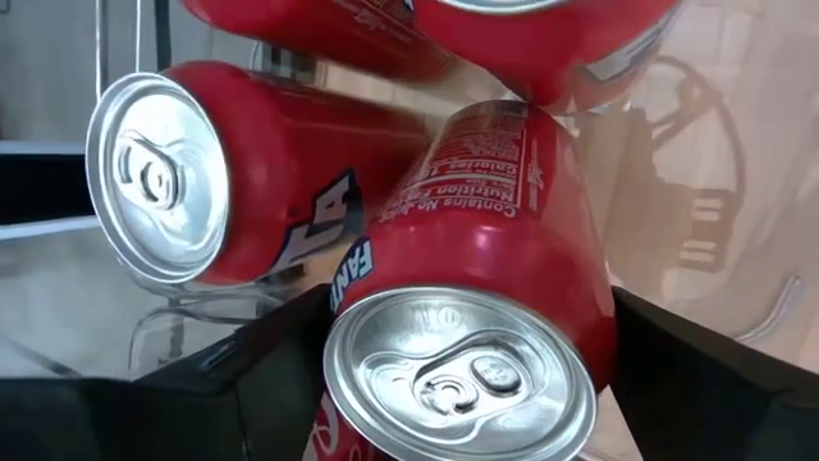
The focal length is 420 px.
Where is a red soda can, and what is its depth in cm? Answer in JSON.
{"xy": [243, 164], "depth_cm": 10.0}
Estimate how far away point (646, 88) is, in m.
0.17
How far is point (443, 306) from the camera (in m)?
0.07
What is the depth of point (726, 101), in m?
0.16
